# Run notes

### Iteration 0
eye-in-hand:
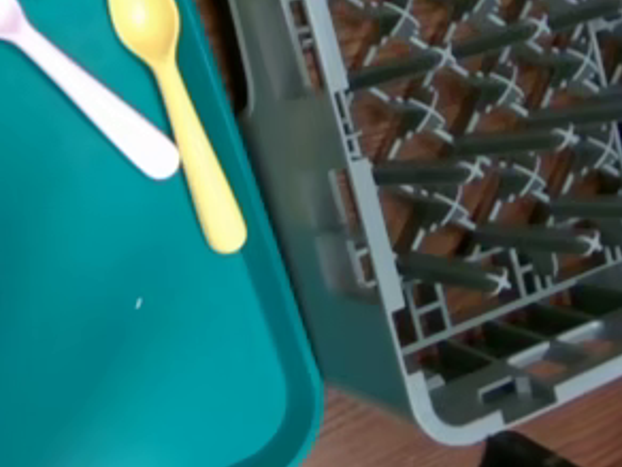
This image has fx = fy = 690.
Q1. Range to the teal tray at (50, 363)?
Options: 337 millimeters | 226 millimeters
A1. 337 millimeters

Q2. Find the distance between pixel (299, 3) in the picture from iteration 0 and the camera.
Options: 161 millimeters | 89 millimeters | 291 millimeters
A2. 291 millimeters


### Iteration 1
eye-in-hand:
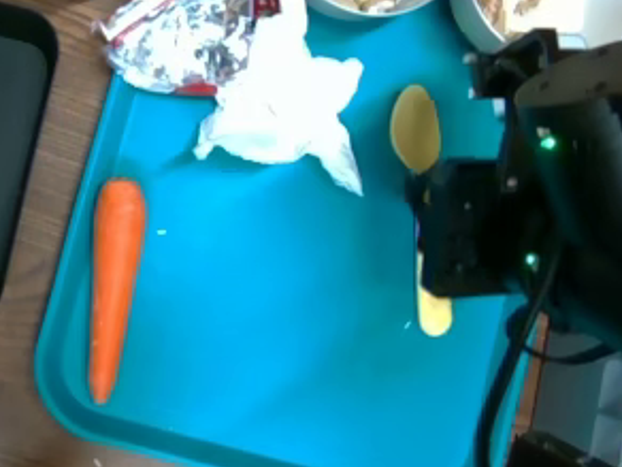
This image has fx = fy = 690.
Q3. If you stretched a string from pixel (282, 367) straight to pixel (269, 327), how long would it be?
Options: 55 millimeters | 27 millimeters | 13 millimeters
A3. 27 millimeters

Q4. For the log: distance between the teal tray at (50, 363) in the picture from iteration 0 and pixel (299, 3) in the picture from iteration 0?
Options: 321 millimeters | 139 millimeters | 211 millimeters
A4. 211 millimeters

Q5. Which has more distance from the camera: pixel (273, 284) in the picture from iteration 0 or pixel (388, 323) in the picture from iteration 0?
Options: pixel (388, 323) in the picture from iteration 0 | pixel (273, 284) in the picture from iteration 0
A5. pixel (273, 284) in the picture from iteration 0


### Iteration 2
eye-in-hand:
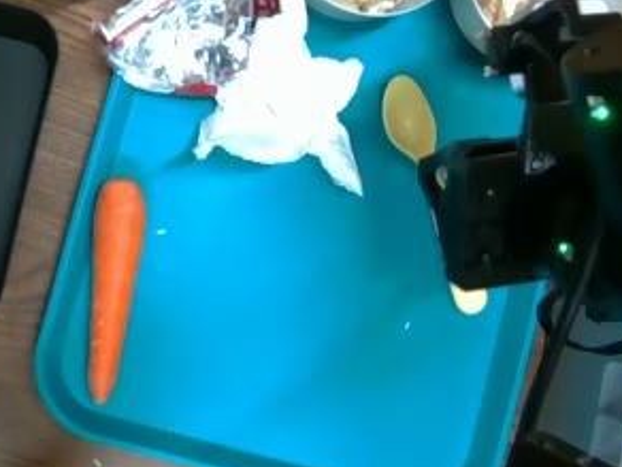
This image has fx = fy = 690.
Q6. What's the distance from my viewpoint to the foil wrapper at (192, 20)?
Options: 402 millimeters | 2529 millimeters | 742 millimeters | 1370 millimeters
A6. 402 millimeters

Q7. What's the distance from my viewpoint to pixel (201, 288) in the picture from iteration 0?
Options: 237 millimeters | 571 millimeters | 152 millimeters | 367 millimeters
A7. 367 millimeters


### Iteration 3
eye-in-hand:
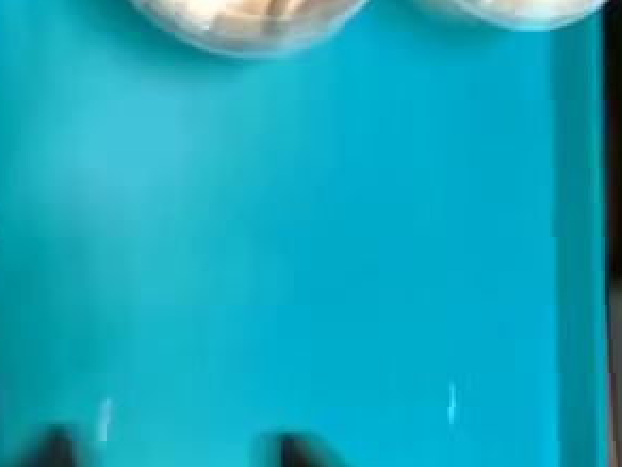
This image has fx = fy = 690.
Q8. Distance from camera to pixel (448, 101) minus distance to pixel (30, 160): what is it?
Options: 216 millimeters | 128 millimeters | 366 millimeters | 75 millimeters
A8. 75 millimeters

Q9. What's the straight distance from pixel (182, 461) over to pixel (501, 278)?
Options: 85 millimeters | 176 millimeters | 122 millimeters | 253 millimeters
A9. 176 millimeters

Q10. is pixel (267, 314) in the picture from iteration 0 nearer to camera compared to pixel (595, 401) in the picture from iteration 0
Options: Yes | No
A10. Yes


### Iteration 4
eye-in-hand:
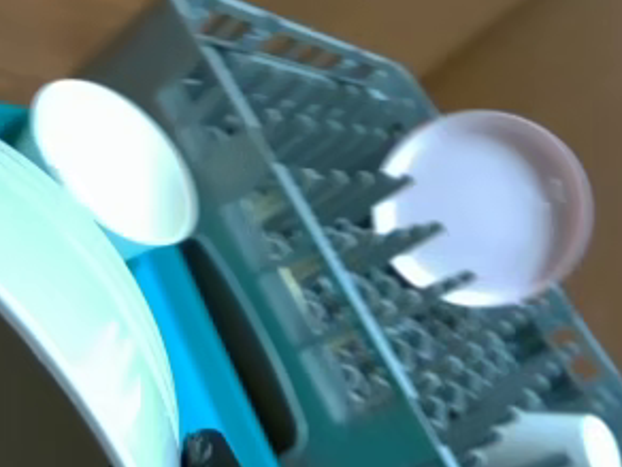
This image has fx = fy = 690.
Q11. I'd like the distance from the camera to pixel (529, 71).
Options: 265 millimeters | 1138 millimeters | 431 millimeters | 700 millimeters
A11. 1138 millimeters

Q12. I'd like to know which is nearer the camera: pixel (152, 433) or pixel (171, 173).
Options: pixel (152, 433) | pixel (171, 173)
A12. pixel (152, 433)

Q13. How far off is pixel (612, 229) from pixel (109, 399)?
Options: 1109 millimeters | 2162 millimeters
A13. 1109 millimeters

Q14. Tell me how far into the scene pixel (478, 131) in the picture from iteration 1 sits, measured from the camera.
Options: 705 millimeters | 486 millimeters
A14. 486 millimeters

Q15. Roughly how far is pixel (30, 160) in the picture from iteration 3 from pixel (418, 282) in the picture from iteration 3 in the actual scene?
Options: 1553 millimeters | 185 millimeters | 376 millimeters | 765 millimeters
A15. 185 millimeters


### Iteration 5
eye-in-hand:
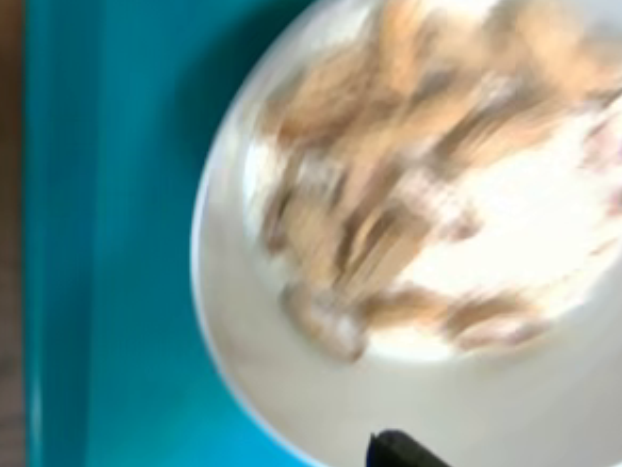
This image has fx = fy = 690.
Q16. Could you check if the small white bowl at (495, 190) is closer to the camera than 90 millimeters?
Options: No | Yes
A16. No

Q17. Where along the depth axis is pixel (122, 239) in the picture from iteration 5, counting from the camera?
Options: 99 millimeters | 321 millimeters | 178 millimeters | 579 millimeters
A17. 178 millimeters

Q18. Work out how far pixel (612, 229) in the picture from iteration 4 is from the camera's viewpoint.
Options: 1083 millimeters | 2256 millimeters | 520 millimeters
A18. 1083 millimeters

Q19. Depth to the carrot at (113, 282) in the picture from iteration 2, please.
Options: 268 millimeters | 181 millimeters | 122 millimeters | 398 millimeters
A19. 398 millimeters

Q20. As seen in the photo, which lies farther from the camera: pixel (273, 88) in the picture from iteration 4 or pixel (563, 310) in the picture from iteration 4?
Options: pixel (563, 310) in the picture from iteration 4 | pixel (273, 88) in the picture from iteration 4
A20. pixel (563, 310) in the picture from iteration 4

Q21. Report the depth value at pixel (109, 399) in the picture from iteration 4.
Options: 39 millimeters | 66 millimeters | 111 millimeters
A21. 66 millimeters

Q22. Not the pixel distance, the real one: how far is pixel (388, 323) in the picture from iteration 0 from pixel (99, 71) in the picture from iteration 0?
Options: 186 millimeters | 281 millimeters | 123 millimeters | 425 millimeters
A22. 186 millimeters

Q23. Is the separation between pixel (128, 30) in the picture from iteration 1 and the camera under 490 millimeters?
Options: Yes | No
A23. Yes

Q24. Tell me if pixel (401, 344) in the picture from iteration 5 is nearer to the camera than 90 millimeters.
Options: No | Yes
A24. No

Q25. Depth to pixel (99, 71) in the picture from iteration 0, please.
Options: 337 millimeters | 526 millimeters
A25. 337 millimeters

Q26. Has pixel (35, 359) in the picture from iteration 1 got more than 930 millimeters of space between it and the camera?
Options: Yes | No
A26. No

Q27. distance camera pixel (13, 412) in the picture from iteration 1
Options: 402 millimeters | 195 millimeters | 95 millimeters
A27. 402 millimeters

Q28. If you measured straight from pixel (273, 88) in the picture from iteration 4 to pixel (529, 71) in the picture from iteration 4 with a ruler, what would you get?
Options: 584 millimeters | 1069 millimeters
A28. 584 millimeters

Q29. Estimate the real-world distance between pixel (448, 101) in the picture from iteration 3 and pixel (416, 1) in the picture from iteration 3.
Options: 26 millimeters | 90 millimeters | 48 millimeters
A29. 48 millimeters

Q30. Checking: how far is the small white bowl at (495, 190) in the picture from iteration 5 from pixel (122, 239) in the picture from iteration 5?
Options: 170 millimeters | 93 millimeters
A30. 93 millimeters

